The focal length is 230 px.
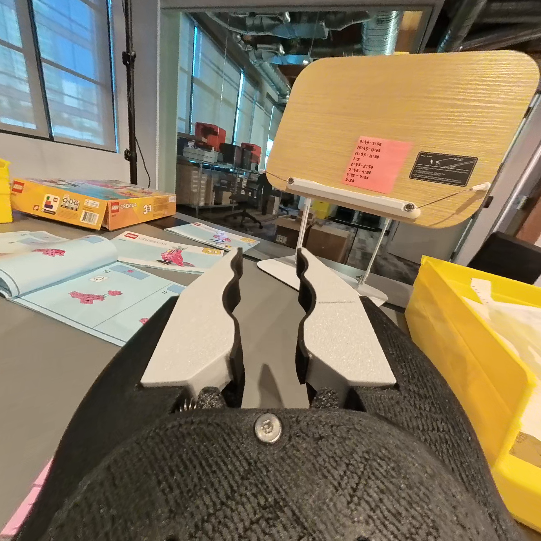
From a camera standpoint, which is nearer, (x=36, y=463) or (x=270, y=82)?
(x=36, y=463)

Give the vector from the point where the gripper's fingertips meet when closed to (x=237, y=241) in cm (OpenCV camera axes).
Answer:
(-8.3, -5.9, 41.4)

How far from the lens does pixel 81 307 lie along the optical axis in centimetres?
24.1

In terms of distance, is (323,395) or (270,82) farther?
(270,82)

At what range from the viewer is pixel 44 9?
211.3 centimetres

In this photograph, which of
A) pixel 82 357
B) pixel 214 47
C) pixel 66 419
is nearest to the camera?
pixel 66 419

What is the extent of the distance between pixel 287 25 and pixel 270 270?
4033 millimetres

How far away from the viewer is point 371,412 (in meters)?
0.056

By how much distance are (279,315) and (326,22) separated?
13.175 ft

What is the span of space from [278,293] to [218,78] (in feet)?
17.973

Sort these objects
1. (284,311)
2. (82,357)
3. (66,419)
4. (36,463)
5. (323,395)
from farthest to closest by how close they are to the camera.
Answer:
(284,311) > (82,357) > (66,419) > (36,463) > (323,395)

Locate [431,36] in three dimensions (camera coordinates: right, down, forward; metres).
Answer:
(1.806, -2.621, 2.545)

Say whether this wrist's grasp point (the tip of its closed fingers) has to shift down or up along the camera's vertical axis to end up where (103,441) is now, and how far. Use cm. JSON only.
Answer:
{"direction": "down", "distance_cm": 5.2}

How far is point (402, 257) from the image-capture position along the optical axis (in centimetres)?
399.5

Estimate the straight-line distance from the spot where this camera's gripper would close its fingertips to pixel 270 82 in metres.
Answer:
6.226

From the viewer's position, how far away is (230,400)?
0.181 m

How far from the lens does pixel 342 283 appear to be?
4.05 inches

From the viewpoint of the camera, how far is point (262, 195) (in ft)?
12.842

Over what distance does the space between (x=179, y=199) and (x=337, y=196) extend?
3.963 m

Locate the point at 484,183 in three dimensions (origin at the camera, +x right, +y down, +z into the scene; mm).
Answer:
(275, -112, 291)

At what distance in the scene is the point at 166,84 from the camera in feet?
9.578

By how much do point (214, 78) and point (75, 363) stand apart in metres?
5.501

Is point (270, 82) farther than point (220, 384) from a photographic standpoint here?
Yes

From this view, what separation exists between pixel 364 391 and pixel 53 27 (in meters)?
3.838

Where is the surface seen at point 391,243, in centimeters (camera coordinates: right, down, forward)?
(214.5, -47.6, 401.3)

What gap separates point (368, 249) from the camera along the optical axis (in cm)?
408.3

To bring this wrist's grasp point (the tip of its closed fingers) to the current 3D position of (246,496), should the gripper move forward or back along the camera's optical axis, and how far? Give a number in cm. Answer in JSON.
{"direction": "back", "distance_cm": 11.2}
